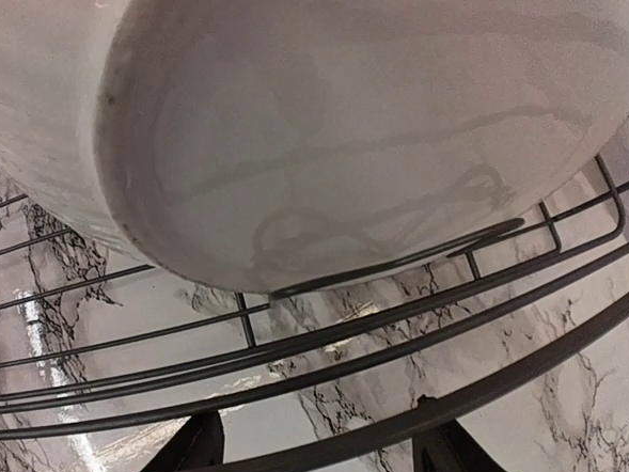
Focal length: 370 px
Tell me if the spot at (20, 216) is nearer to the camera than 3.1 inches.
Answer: No
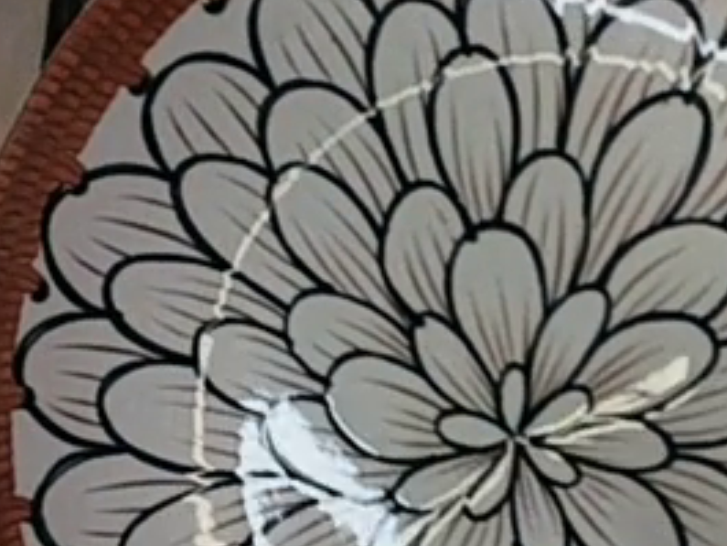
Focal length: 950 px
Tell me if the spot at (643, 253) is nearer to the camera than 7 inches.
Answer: Yes
